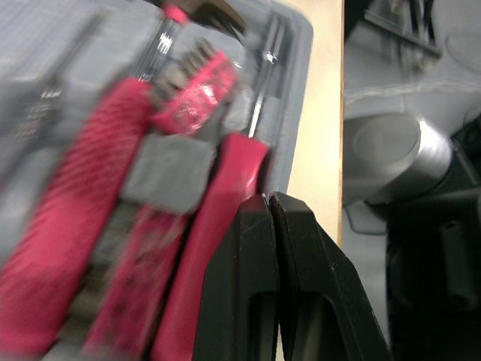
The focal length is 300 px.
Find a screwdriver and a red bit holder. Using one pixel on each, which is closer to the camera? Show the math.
Screwdriver: pixel (243, 153), depth ≈ 12.2 cm
Red bit holder: pixel (40, 277), depth ≈ 8.4 cm
Compare the depths: 8.4 < 12.2
Answer: red bit holder
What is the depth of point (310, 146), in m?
0.16
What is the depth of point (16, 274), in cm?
8.3
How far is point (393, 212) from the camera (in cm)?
27.2
